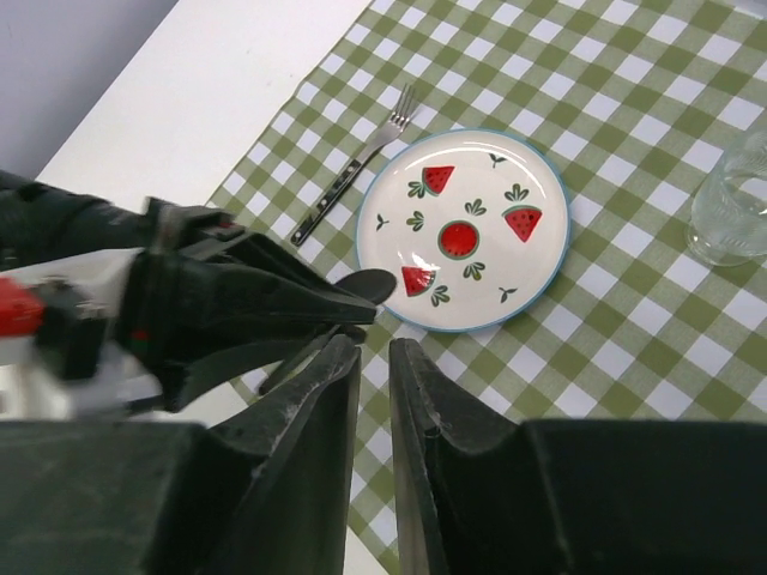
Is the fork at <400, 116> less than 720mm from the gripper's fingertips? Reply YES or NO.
YES

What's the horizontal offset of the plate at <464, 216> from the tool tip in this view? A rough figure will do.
84mm right

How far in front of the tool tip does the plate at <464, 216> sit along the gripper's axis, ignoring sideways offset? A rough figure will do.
266mm

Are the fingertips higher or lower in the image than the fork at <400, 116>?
lower

